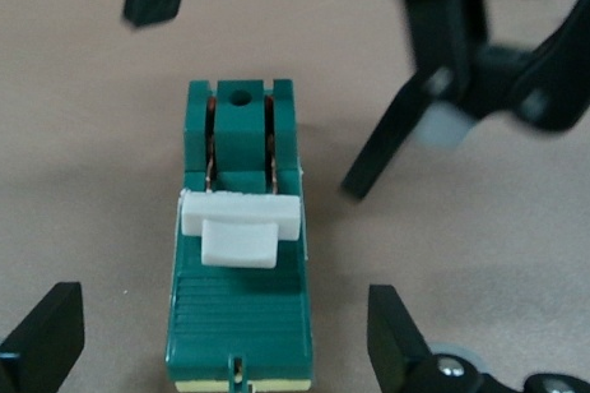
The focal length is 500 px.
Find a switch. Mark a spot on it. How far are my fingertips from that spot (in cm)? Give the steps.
Where the fingertips would meet: at (225, 313), depth ≈ 16.4 cm
Switch: at (241, 327), depth ≈ 14.5 cm
Ahead = object depth − fingertip depth = 14.5 − 16.4 = -1.9 cm
Right of the fingertips ≈ 0.6 cm
Down from the fingertips ≈ -0.3 cm
Straight-line distance = √(ahead² + right² + down²) = √((-1.9)² + 0.6² + (-0.3)²) = 2.0 cm
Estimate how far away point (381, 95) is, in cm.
25.4
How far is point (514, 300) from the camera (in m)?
0.179
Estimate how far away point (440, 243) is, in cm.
19.5
